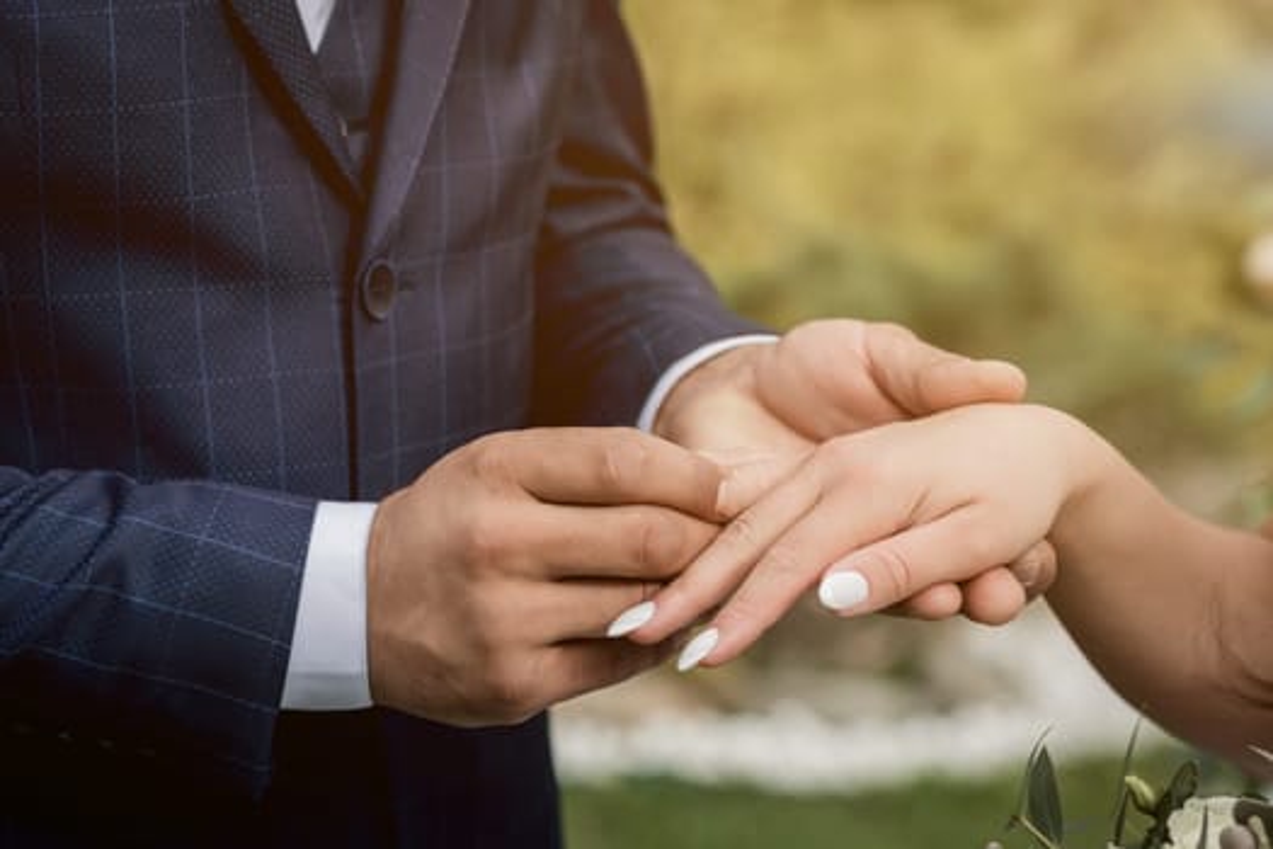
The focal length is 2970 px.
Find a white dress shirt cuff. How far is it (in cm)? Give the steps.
Location: (333, 614)
Endpoints: (323, 709), (343, 503)
Size in pixels = √((343 − 323)² + (709 − 503)²) = 207 px
Physical size ≈ 7.0 cm
Distance from the camera = focal length × physical size / size in pixels = 2970 × 7.0 / 207 = 100.4 cm
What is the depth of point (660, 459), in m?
0.98
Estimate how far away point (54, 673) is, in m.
1.00
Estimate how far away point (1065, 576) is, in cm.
109.5
